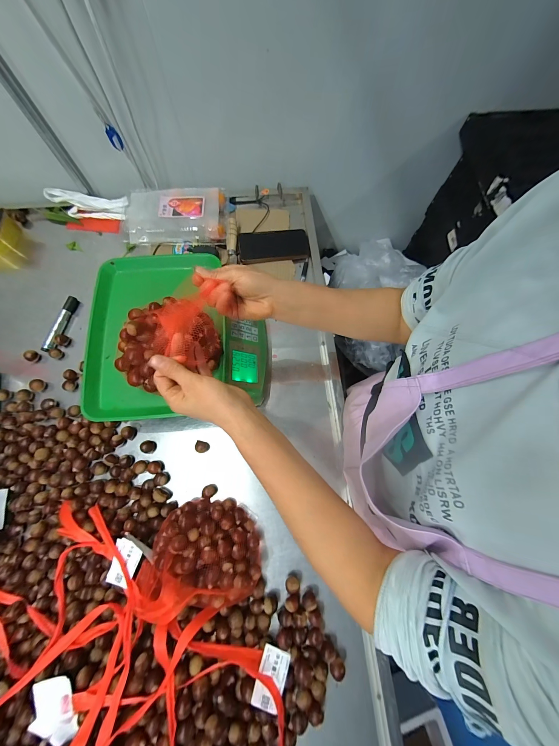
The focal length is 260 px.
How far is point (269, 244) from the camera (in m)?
0.61
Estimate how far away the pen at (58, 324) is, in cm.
54.9
